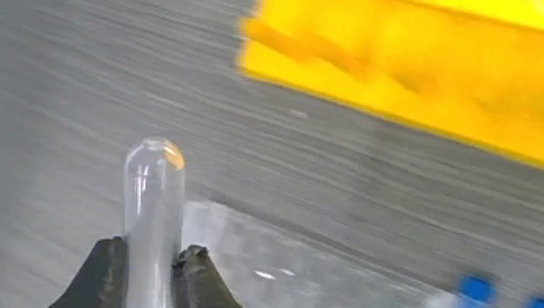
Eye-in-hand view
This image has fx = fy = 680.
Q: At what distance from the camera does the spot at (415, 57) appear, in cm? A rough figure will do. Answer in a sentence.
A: It's 33 cm away.
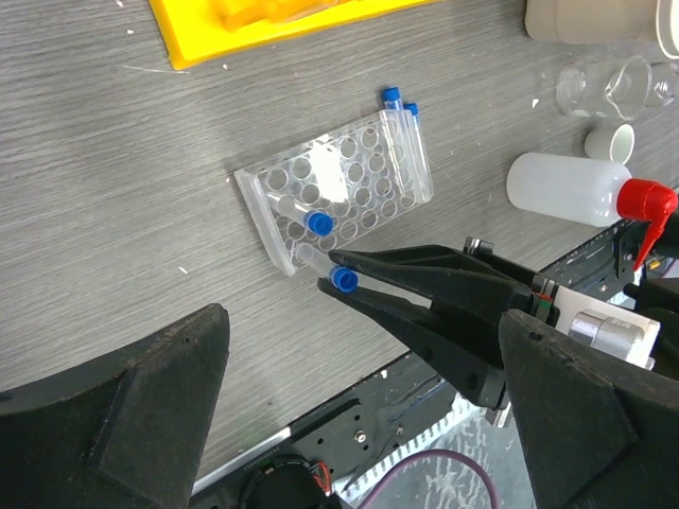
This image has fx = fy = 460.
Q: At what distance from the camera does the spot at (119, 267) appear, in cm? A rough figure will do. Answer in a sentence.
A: It's 30 cm away.
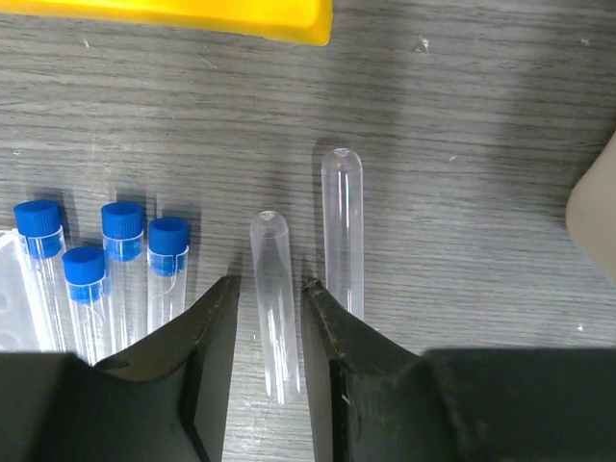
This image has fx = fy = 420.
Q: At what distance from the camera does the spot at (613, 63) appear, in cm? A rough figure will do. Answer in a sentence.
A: It's 13 cm away.
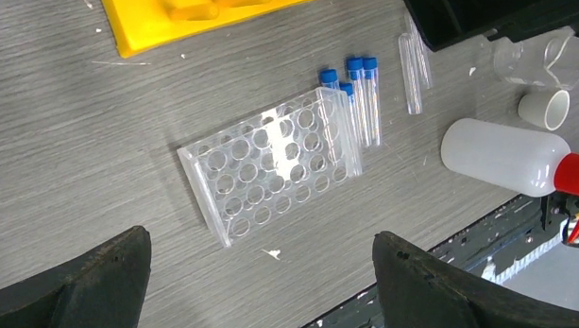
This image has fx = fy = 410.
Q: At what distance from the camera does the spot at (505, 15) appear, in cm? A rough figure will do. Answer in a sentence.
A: It's 18 cm away.
